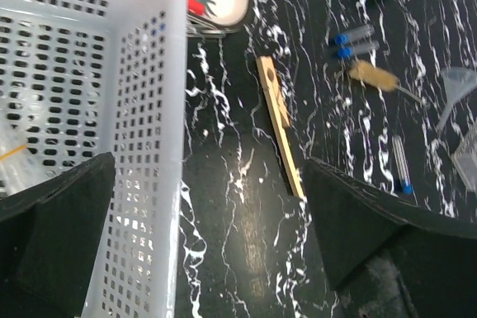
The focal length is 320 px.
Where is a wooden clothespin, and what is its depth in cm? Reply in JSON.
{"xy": [277, 111], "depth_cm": 39.4}
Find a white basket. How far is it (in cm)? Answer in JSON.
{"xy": [67, 10], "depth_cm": 29.5}
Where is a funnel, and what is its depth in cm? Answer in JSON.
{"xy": [459, 78], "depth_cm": 61.1}
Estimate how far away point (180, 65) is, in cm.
24.2
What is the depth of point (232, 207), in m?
0.364
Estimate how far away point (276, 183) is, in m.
0.395
